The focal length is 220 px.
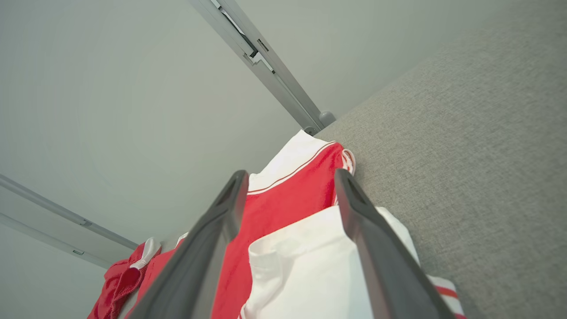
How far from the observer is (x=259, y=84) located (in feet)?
1.766

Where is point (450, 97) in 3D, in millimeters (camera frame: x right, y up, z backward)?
(158, 58, -201)

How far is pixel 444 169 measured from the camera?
0.523 feet

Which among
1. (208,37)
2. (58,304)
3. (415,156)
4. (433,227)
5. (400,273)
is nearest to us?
(400,273)

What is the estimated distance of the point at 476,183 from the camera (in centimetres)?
14.0

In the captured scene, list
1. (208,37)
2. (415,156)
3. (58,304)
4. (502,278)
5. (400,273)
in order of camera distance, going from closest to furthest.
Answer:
(400,273) < (502,278) < (415,156) < (208,37) < (58,304)

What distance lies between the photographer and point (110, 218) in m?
0.809

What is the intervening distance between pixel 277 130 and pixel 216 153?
200mm

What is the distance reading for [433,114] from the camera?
0.200 metres

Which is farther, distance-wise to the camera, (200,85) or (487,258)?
(200,85)

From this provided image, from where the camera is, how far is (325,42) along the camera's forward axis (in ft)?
1.591

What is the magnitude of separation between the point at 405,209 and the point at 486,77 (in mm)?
148

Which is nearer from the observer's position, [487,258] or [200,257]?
[200,257]

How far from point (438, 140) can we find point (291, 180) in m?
0.158

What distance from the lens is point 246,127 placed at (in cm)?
60.7

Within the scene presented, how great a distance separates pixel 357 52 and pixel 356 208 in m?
0.514

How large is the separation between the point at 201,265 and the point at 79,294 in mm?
1050

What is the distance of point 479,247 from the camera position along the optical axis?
118 mm

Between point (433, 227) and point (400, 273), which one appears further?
point (433, 227)

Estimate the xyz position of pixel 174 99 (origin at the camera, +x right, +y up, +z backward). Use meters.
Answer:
(-0.274, 0.149, -0.545)

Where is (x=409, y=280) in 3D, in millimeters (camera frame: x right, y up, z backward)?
(35, -33, -59)

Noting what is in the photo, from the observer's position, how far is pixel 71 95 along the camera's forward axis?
52.3cm

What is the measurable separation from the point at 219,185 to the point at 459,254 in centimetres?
69.3
